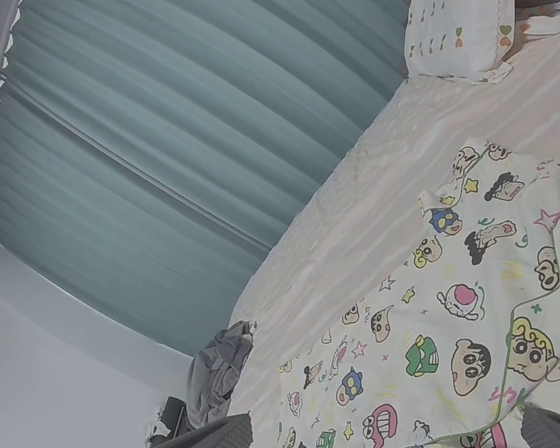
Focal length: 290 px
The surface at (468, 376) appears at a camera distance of 0.18m.
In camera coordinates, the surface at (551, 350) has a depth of 0.12m.
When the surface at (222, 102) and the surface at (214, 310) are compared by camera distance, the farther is the surface at (214, 310).
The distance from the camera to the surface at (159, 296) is 2.37m.
